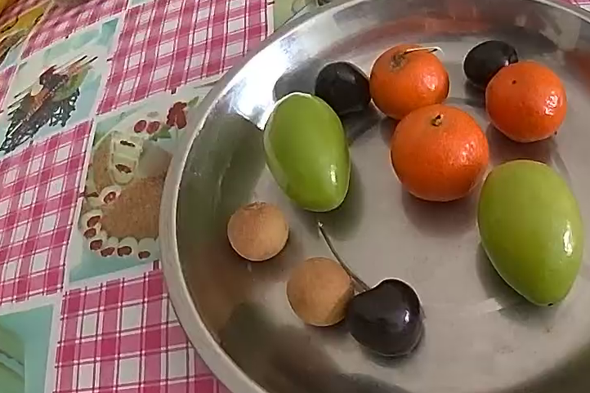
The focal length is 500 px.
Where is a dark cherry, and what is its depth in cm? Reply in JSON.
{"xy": [386, 318], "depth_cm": 17.3}
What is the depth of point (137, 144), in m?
0.259
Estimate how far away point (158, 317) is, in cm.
21.0
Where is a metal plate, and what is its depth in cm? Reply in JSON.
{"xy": [499, 377], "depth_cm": 17.4}
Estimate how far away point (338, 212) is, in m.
0.216
